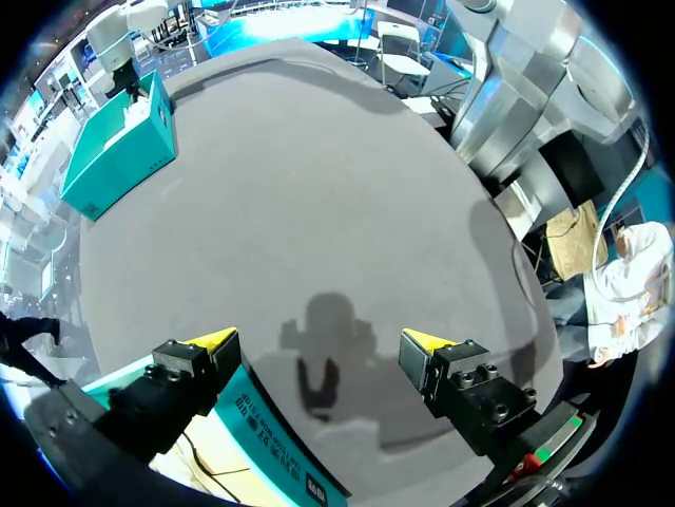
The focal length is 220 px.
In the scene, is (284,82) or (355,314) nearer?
(355,314)

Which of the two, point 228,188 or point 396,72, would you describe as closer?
point 228,188

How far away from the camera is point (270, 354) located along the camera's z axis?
293 mm

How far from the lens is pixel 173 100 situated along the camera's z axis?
1.515ft

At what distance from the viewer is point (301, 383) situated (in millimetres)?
282

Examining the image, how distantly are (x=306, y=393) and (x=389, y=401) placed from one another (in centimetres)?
12.9

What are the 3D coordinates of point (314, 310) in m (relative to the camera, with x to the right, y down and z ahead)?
(-0.024, 0.083, 0.319)

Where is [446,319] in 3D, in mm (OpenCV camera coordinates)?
(195, 112, 329)

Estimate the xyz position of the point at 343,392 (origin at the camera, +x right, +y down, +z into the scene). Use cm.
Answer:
(1.8, 20.5, 28.3)

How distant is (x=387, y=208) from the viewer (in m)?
0.38

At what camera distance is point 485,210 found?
408mm

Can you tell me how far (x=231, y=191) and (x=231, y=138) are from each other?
149mm

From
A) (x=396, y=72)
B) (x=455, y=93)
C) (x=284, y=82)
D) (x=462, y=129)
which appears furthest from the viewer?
(x=396, y=72)

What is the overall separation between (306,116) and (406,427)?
64.9 centimetres

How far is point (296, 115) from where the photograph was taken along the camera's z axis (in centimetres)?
44.4

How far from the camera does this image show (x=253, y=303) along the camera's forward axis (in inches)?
12.34

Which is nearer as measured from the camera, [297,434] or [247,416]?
[247,416]

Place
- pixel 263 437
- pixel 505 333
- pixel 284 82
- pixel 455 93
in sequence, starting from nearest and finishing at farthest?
pixel 263 437 < pixel 505 333 < pixel 284 82 < pixel 455 93

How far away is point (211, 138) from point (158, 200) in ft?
0.59

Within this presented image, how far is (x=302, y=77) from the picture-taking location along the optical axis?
19.94 inches

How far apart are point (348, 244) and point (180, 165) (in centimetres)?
39.9

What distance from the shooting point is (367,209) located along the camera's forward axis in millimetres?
378

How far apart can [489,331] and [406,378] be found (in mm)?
192
